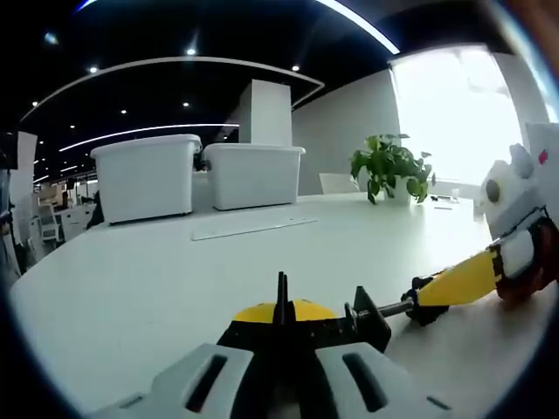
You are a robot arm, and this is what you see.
The spot at pixel [258, 289] — depth?
A) 0.043 metres
B) 0.172 metres
C) 0.109 metres
D) 0.069 metres

B) 0.172 metres

From where this photo was taken, how far away is the spot at pixel [221, 157]?
A) 1.055 metres
B) 0.603 metres

B) 0.603 metres

Work out how far the spot at pixel [251, 133] is from the camera's viewpoint.
A) 2.684 metres
B) 7.609 metres
C) 4.519 metres
D) 1.594 metres

A) 2.684 metres

What's the distance to the spot at pixel [146, 315] from the camera position?
A) 0.172 metres
B) 0.109 metres
C) 0.272 metres

B) 0.109 metres

Along the viewing direction, how far away is the spot at pixel [307, 119]?
A) 1.795 metres
B) 0.826 metres
C) 3.901 metres

C) 3.901 metres

